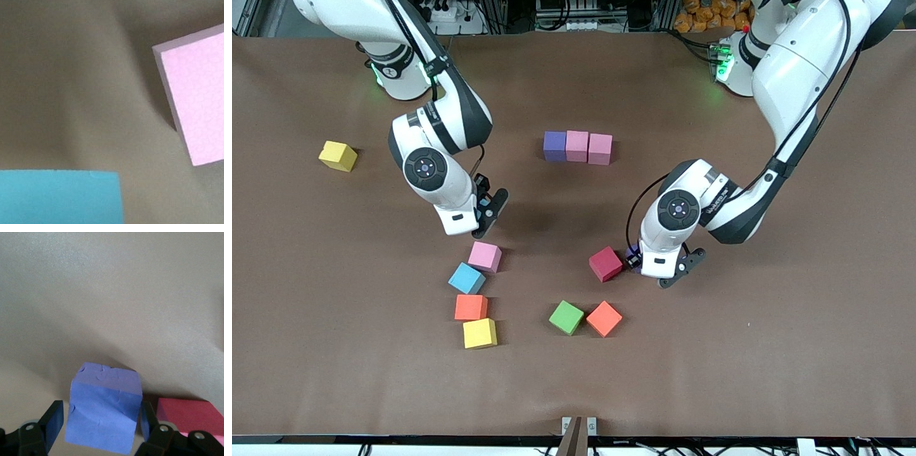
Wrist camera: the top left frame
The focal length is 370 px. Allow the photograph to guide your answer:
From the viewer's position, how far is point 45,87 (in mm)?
246

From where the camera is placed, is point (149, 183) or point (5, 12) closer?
point (5, 12)

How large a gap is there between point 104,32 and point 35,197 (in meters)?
0.129

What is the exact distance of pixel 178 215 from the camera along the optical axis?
262 mm

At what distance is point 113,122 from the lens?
0.817 feet

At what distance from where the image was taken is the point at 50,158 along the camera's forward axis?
257 mm

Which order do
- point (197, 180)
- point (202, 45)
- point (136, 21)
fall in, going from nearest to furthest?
point (202, 45)
point (136, 21)
point (197, 180)

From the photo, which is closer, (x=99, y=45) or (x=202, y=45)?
(x=202, y=45)

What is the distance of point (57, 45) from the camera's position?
0.239 m

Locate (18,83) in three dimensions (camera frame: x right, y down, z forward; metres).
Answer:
(-0.064, -0.019, 0.246)

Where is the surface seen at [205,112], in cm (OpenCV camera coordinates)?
(4.5, 0.1, 18.2)

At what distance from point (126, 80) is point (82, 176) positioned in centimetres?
9.9

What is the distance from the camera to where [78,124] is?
0.251 metres

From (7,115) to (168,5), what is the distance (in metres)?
0.130

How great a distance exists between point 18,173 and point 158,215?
0.136 metres

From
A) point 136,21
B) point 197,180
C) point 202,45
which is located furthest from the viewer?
point 197,180

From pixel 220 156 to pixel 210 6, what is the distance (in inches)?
3.78

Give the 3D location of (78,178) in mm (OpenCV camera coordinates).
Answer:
(-15, 29, 157)

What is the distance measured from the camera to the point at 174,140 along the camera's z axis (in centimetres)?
24.9

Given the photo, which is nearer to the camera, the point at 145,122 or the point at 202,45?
the point at 202,45

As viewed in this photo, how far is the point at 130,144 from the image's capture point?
25.2 cm

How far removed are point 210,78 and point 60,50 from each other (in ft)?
0.342

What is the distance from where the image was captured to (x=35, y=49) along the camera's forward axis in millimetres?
240
